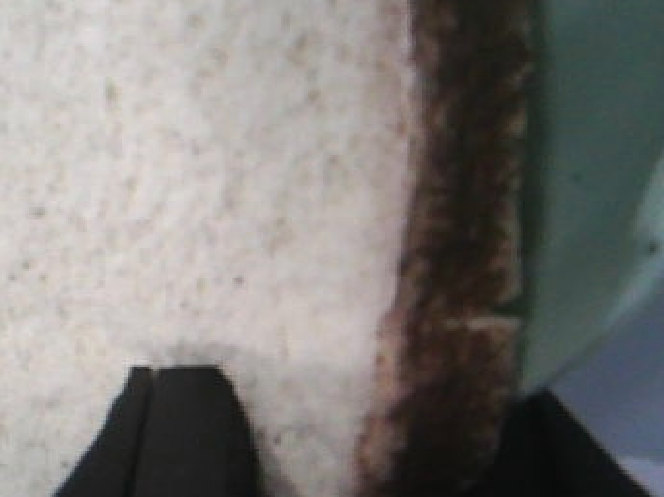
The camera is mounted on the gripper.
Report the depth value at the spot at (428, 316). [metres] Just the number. 0.086
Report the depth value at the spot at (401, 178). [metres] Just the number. 0.083
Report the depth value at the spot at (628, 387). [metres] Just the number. 0.127
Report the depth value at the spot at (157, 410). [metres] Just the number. 0.102
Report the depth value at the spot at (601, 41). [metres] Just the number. 0.098
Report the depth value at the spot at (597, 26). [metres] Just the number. 0.097
